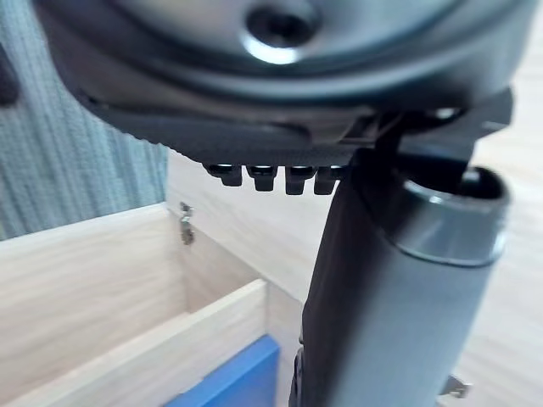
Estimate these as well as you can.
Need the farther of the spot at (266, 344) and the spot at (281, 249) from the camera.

the spot at (266, 344)

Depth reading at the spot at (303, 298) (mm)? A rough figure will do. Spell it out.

three hundred thirty-eight millimetres

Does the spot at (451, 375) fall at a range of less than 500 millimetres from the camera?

yes

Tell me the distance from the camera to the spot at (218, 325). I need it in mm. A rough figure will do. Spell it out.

three hundred sixty-five millimetres

